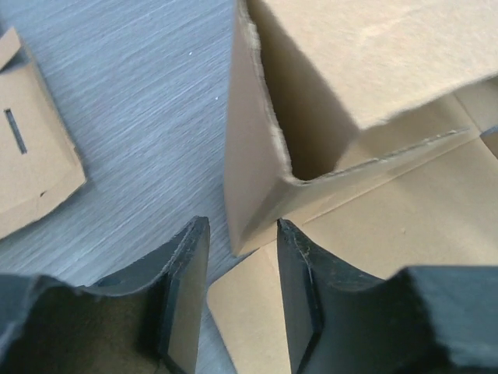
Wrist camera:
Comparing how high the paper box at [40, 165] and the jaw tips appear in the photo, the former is higher.
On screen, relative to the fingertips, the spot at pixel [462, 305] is lower.
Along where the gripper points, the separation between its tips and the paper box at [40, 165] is 8.6 cm.
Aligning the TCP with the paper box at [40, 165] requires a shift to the left.
